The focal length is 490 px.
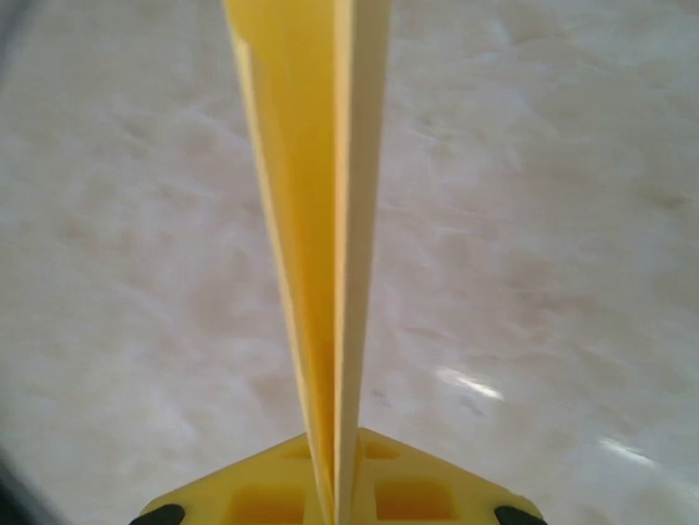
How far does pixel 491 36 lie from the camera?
33.6 cm

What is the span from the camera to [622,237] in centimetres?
27.0

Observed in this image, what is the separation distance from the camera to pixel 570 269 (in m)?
0.28

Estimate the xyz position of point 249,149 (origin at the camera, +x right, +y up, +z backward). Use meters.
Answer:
(-0.079, 0.090, -0.389)

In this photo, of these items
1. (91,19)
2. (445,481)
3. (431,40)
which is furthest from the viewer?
(91,19)

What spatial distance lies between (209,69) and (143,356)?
254 mm

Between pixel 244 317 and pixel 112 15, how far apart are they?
39.0 cm

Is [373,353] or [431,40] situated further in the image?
[431,40]

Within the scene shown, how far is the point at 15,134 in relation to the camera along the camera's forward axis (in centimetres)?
52.4

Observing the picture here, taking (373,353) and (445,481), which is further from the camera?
(373,353)

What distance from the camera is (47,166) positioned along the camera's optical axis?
0.49m

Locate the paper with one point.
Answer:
(314, 212)

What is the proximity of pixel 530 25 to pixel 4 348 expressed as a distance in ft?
1.66

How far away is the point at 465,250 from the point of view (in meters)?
0.30

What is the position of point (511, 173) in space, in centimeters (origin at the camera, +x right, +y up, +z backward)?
(9.9, 5.4, -30.3)

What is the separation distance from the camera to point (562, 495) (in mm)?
246

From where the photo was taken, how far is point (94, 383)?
15.08 inches

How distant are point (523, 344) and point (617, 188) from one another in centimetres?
10.3
